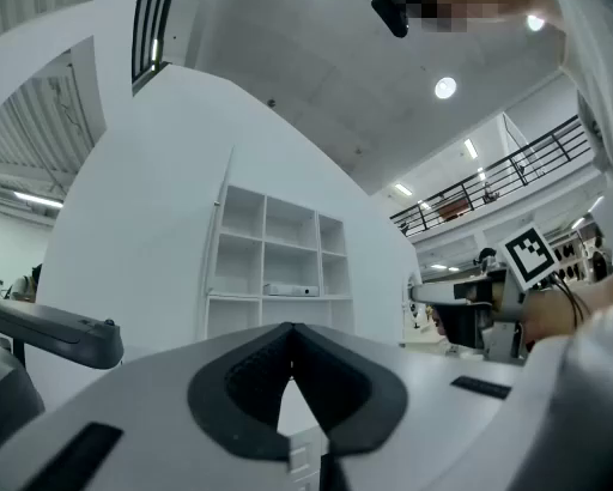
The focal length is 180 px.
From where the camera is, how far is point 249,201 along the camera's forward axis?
1.167m

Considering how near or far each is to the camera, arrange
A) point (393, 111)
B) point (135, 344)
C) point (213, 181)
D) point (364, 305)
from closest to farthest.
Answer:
point (135, 344)
point (213, 181)
point (364, 305)
point (393, 111)

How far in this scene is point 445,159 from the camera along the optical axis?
5.109 metres

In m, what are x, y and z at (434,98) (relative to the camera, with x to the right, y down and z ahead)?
(3.534, -3.850, 3.527)

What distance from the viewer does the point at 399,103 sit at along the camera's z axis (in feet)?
13.005

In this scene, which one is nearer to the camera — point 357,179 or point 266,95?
point 266,95

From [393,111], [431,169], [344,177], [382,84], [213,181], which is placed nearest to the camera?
[213,181]

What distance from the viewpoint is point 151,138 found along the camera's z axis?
971mm

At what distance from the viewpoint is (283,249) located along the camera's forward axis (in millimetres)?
1175

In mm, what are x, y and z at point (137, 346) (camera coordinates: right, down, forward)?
(-893, 566, 668)

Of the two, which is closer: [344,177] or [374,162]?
[344,177]

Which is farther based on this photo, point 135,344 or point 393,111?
point 393,111

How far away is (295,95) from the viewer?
393.2 cm

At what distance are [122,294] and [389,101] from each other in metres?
6.263

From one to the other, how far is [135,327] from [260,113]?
2.283m

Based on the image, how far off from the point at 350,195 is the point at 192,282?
193.0cm

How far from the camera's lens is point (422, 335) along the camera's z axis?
1.939 m

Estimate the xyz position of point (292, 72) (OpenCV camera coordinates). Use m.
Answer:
(-0.238, -4.233, 3.369)

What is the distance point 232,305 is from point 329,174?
178.2 cm

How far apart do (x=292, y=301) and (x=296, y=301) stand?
3.0 centimetres

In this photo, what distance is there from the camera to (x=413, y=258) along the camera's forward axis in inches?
109.42

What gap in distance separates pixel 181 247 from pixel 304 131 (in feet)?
17.800

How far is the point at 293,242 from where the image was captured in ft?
4.756
